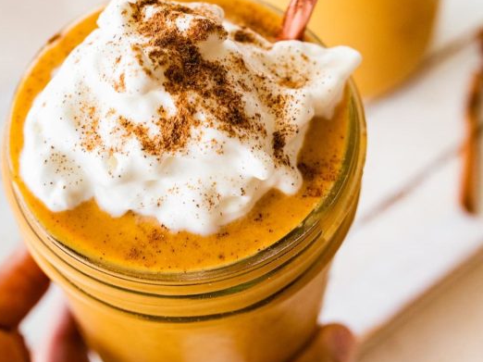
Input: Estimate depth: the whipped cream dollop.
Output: 0.233 metres
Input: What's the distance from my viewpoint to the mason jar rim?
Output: 0.233 metres
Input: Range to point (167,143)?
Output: 0.231 metres
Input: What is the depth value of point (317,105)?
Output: 0.245 metres
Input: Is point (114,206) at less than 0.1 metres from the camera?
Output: no
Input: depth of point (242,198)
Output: 0.235 metres
